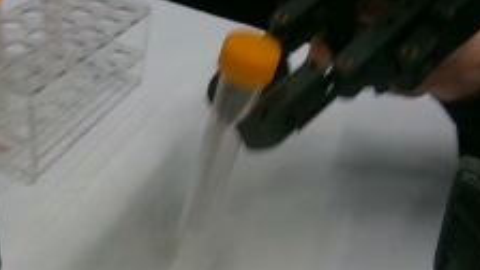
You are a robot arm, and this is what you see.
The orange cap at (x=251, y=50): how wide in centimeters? 2.1 cm
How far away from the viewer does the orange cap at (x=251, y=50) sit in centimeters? 16.3 cm
